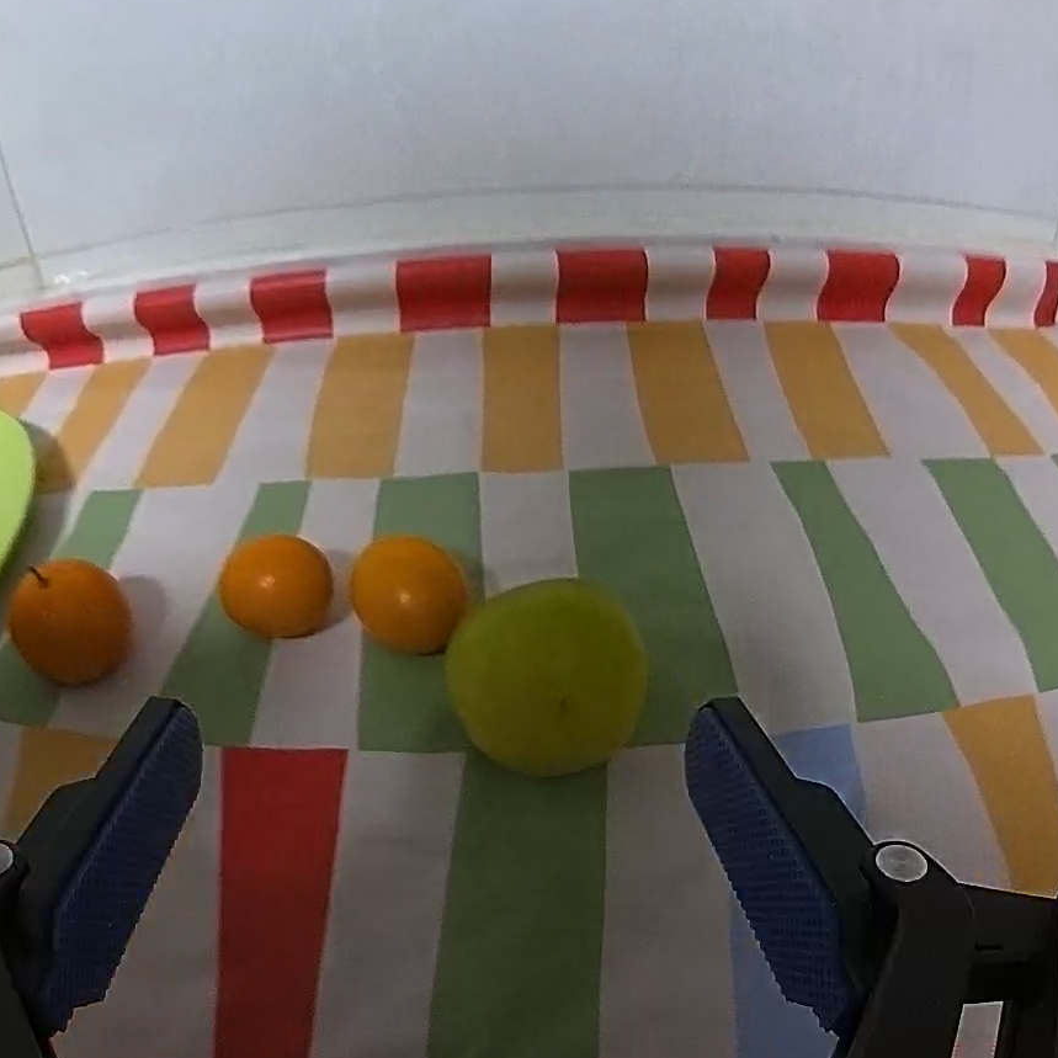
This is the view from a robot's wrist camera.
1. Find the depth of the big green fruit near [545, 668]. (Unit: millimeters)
That's 165 millimeters.
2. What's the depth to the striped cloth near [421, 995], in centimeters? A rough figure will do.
The striped cloth near [421, 995] sits about 15 centimeters away.
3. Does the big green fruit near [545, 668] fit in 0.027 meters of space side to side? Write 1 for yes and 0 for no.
0
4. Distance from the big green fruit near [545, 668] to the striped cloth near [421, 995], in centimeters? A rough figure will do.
~8 centimeters
